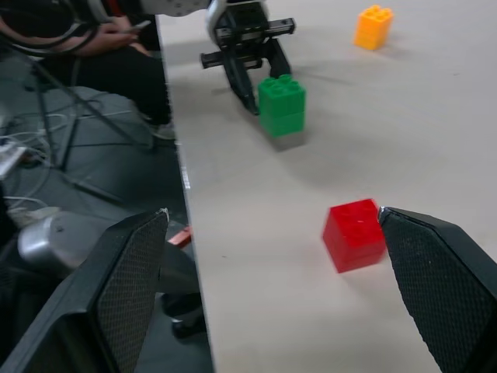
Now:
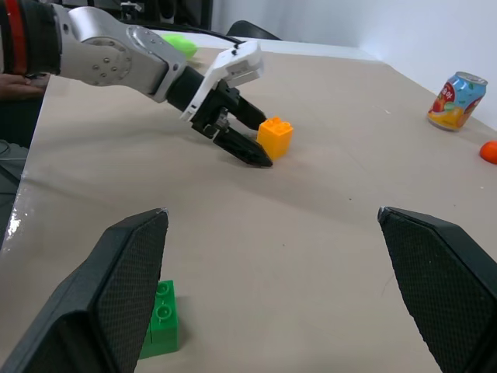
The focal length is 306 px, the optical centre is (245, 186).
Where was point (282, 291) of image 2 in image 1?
[400, 145]
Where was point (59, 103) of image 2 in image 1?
[172, 30]
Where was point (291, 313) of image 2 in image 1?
[411, 159]
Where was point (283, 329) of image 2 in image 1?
[406, 169]
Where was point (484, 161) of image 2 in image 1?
out of view
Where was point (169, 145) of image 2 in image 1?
hidden
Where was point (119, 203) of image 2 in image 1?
hidden
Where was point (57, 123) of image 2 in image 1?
[177, 45]
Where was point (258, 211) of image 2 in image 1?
[367, 91]
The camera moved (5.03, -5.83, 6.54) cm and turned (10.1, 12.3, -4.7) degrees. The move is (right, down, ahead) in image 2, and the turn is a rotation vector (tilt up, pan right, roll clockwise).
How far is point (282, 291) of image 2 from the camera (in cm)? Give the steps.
Same point in image 1: (400, 145)
Lens distortion: small
Without the rotation = (400, 145) rotated by (-10.1, -12.3, 4.7) degrees = (324, 210)
Disparity in y = 210 - 291 = -81 px
Pixels from centre = 210 - 186 = 24 px
Depth = (focal length * move down - pixels from centre * move ahead) / disparity = (306 * (-5.83) - 24 * 6.54) / (-81) = (-1783.98 - 156.96) / (-81) = -1940.94 / (-81) = 24.0 cm
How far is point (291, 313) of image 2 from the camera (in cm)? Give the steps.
Same point in image 1: (411, 159)
Lens distortion: small
Without the rotation = (411, 159) rotated by (-10.1, -12.3, 4.7) degrees = (333, 223)
Disparity in y = 223 - 313 = -90 px
Pixels from centre = 223 - 186 = 37 px
Depth = (focal length * move down - pixels from centre * move ahead) / disparity = (306 * (-5.83) - 37 * 6.54) / (-90) = (-1783.98 - 241.98) / (-90) = -2025.96 / (-90) = 22.5 cm
